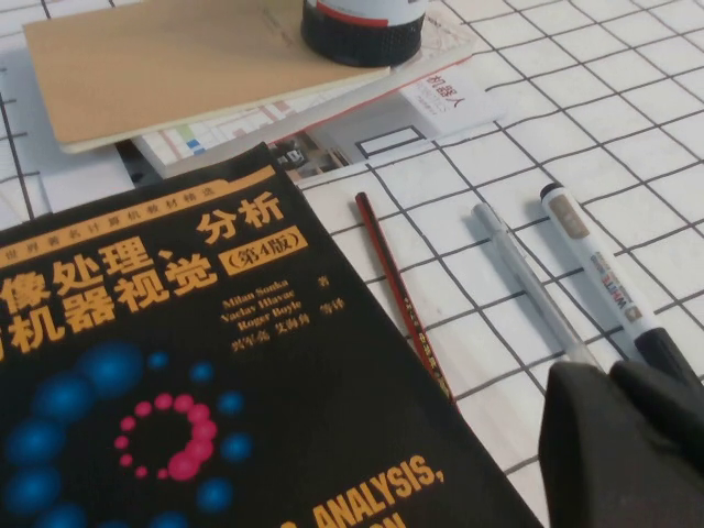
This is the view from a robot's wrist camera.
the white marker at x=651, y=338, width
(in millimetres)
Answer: 15 millimetres
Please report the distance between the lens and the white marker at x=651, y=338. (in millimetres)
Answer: 322 millimetres
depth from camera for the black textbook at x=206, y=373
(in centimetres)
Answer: 28.2 centimetres
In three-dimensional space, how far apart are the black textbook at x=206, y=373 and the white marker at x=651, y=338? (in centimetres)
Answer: 20.9 centimetres
